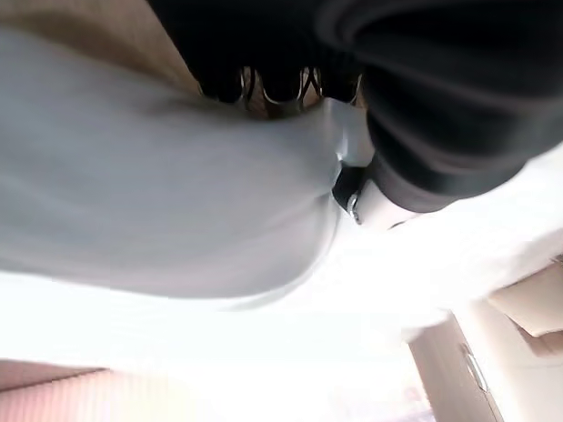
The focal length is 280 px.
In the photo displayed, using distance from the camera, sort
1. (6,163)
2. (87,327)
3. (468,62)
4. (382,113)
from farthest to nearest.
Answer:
1. (87,327)
2. (6,163)
3. (382,113)
4. (468,62)

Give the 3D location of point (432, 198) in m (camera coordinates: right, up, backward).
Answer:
(0.052, 0.004, -0.097)

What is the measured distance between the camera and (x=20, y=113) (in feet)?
0.373

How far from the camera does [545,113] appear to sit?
0.196 feet

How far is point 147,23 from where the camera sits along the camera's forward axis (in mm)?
178

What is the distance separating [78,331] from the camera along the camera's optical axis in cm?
18.1

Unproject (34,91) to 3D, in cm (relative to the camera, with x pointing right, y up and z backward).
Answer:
(-9.3, 4.5, -11.3)

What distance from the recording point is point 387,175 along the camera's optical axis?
0.103m

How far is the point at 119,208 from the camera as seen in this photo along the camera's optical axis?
132 millimetres

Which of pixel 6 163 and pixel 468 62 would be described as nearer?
pixel 468 62

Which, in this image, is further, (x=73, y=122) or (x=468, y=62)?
(x=73, y=122)

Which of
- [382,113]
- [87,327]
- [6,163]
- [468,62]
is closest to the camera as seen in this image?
[468,62]

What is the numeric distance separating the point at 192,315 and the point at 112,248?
86 millimetres

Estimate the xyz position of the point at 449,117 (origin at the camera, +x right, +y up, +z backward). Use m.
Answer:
(0.040, 0.022, -0.068)

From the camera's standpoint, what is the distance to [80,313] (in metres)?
0.168

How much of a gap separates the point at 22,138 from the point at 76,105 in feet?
0.080

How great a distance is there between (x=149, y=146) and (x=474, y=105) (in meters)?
0.119

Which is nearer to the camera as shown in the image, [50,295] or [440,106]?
[440,106]

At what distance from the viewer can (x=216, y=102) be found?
0.455ft

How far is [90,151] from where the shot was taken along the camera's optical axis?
123mm

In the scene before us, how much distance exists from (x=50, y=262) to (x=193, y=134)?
91mm

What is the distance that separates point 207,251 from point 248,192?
0.040 metres

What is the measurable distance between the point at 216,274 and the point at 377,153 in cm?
11.5
